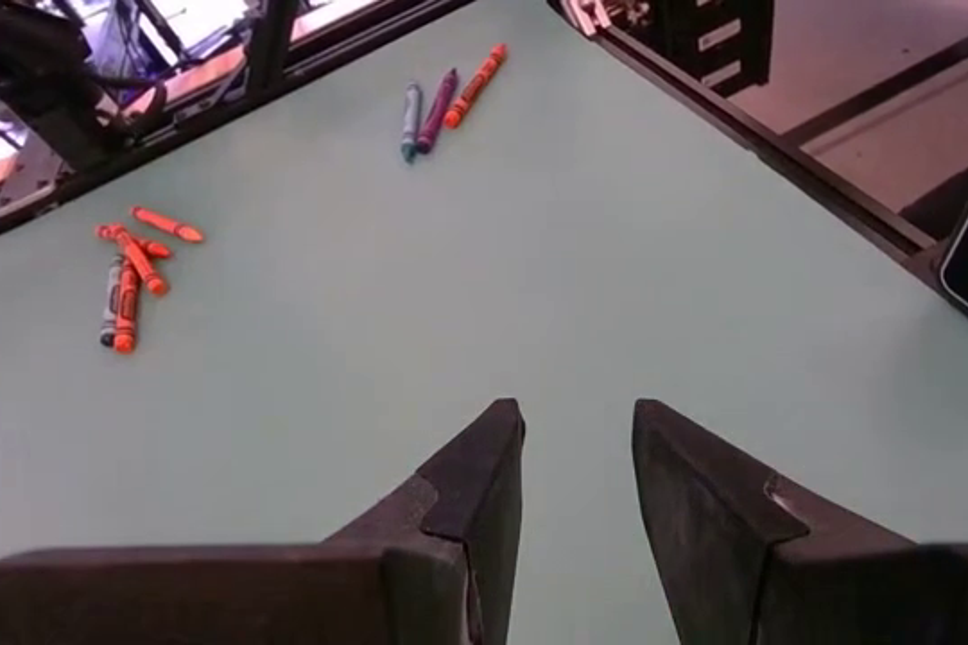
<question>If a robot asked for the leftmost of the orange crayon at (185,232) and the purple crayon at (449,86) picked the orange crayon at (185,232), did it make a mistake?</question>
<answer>no</answer>
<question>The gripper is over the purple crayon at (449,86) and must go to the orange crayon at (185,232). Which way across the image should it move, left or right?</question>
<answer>left</answer>
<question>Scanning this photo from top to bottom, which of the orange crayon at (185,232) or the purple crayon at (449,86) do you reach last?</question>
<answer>the orange crayon</answer>
